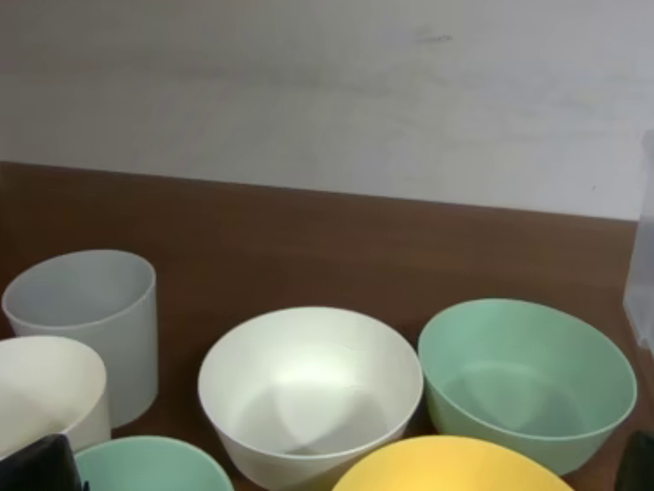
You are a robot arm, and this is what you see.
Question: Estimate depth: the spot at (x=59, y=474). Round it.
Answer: 9 centimetres

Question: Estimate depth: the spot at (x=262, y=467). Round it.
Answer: 26 centimetres

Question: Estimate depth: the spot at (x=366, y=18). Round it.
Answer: 55 centimetres

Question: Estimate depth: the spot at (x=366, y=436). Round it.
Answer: 31 centimetres

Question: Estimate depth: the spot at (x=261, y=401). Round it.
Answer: 34 centimetres

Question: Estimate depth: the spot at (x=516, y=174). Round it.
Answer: 59 centimetres

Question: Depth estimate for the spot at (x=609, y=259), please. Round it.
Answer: 51 centimetres

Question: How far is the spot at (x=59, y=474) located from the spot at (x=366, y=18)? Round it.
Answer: 54 centimetres

